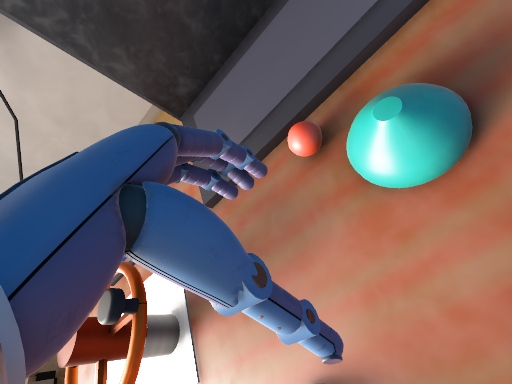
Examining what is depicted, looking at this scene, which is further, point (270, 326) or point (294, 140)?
point (294, 140)

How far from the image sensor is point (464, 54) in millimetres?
252

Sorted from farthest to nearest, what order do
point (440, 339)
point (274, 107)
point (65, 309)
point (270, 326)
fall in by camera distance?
point (274, 107), point (440, 339), point (270, 326), point (65, 309)

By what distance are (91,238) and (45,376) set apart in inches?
134.15

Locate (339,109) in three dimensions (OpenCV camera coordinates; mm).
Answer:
(107, -105, 329)

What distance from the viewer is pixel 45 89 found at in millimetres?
2334

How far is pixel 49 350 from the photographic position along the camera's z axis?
2.43 inches

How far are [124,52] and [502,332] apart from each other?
1.998 feet

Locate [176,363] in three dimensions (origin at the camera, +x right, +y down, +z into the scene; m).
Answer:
(-0.114, 0.246, 0.369)

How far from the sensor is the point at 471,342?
185mm

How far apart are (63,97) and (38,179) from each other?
306.9 centimetres

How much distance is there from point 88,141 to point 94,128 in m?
0.186

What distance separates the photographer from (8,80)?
2201 mm

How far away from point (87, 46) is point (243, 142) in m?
0.321

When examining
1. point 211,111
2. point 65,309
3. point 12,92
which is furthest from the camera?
point 12,92

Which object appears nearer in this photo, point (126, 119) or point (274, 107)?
point (274, 107)

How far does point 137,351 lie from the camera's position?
272mm

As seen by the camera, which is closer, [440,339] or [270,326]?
[270,326]

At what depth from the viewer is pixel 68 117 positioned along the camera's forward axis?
2.567 metres

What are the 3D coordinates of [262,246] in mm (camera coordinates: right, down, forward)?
(9, 72, 339)

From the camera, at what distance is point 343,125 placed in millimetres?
317

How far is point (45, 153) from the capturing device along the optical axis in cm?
274.9

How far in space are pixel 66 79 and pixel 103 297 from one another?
2813 millimetres
